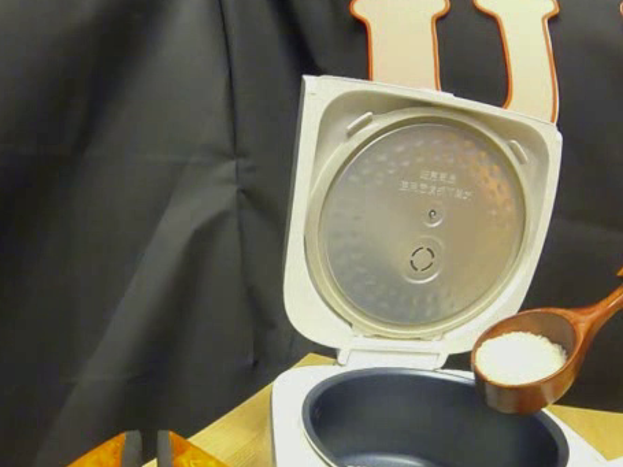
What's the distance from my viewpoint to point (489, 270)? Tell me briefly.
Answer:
Estimated at 37.4 cm.
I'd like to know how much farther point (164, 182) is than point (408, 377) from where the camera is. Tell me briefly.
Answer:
It's 35.7 cm deeper.
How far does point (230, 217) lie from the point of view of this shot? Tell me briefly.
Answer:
It's 78.8 cm away.
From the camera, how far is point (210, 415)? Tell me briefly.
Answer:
Approximately 74.2 cm.
